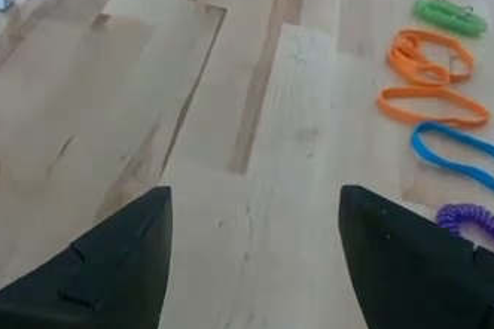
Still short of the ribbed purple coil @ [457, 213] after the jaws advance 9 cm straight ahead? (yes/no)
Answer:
Yes.
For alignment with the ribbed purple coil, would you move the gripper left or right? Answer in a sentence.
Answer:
Compared with the jaws, the ribbed purple coil is off to the right.
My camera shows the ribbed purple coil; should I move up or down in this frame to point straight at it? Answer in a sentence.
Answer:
Judging by the wrist camera, the tool tip reaches alignment with the ribbed purple coil by moving down.
